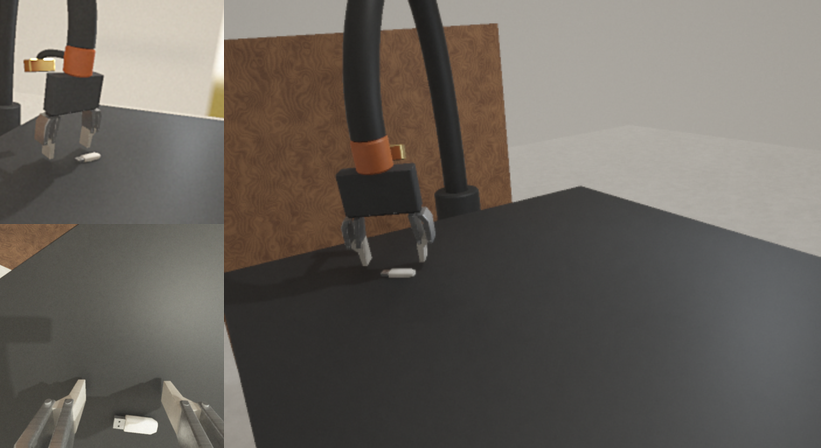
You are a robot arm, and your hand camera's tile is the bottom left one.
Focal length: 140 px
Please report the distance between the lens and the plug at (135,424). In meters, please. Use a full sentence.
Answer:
The plug at (135,424) is at a depth of 0.144 m.
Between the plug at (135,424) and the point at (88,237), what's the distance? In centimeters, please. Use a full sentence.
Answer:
As the crow flies, the plug at (135,424) to the point at (88,237) is 18.8 cm.
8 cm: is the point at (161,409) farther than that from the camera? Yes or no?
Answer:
yes
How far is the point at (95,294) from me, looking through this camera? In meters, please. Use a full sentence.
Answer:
The z-distance from the camera to the point at (95,294) is 0.132 m.
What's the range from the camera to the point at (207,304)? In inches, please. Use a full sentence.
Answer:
The point at (207,304) has a depth from the camera of 5.2 in.
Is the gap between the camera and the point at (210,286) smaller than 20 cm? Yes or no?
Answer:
yes
